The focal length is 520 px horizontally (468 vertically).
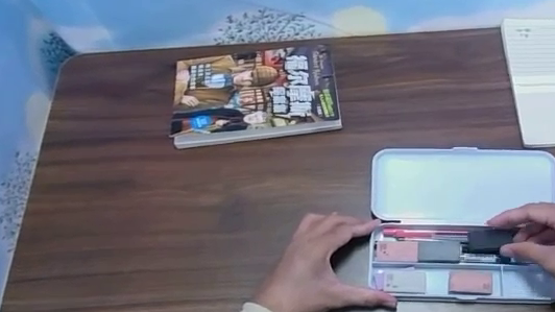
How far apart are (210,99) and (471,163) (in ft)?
1.09

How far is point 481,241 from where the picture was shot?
0.51 m

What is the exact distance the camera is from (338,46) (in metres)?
0.71

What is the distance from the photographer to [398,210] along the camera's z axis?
55.5 centimetres

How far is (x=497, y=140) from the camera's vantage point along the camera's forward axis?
0.59m

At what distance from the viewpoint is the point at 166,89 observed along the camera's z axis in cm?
72.1

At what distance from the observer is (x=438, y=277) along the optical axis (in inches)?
20.20

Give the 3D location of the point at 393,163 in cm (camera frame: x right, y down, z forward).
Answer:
(12.6, 0.9, 56.3)

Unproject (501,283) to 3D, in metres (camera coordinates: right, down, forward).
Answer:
(0.228, 0.145, 0.495)

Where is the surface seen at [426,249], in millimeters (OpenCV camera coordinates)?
(155, 109, 527)

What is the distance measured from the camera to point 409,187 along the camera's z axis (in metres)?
0.56

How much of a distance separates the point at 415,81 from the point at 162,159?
33.1cm

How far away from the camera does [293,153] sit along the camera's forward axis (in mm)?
643

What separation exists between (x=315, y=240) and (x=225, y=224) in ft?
0.42

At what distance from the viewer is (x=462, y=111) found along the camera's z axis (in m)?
0.63
